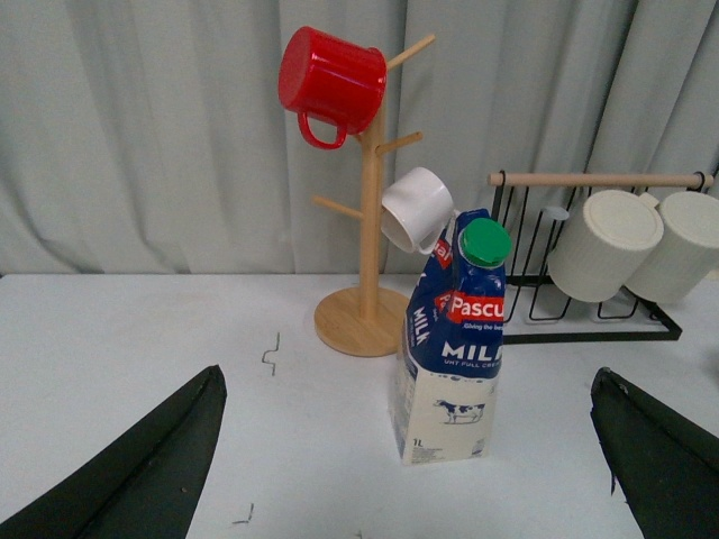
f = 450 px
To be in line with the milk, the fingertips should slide 5 centimetres to the right.
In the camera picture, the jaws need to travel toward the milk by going down.
